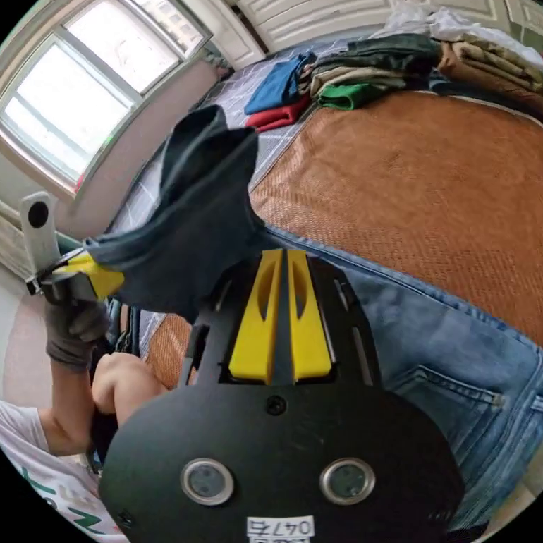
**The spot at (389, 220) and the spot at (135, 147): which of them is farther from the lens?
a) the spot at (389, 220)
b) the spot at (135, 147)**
b

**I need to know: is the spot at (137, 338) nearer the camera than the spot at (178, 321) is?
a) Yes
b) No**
b

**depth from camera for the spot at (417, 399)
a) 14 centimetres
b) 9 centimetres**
a

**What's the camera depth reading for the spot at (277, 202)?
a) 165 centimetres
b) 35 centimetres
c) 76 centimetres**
b

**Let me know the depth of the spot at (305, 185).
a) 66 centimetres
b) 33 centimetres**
b

